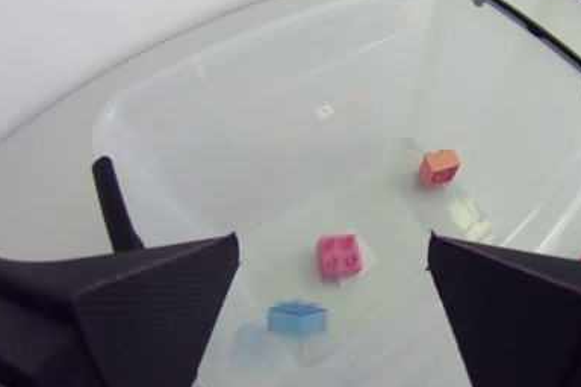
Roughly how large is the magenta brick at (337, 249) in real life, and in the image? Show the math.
Actual span ≈ 3.7 cm
Edge pixels: (336, 234), (341, 276)
Span in pixels = √((341 - 336)² + (276 - 234)²) = 42 px
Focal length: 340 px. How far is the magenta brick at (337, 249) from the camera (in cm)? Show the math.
Depth = focal length · actual span / span in pixels = 340 · 3.7 / 42 = 30.0 cm
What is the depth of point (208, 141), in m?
0.21
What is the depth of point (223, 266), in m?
0.09
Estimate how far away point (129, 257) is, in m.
0.06
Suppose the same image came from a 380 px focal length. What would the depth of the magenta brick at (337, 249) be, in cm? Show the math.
Depth = focal length · actual span / span in pixels = 380 · 3.7 / 42 = 33.5 cm
